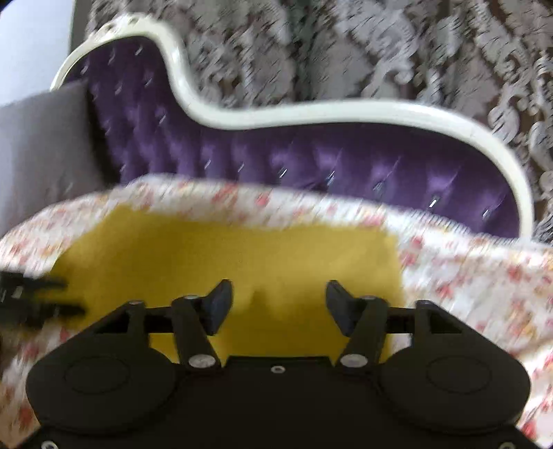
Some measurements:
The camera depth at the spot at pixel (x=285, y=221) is 38.0 cm.
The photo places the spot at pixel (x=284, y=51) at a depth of 41.5 cm.
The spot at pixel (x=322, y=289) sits 23.4 cm from the camera.
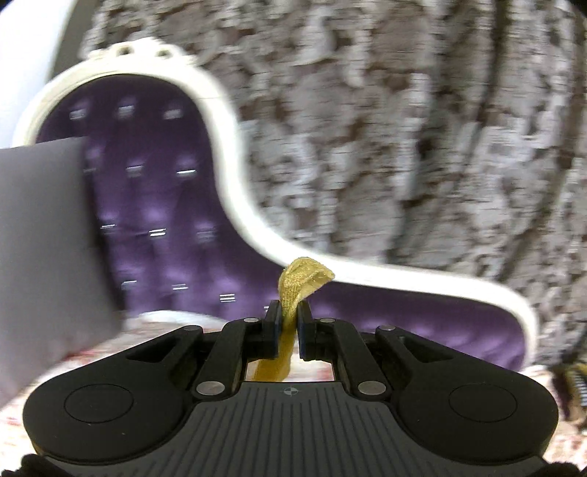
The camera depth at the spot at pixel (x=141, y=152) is 41.5 cm.
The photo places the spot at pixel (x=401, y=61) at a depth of 36.4 cm.
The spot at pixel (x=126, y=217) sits 43.0 cm from the camera.
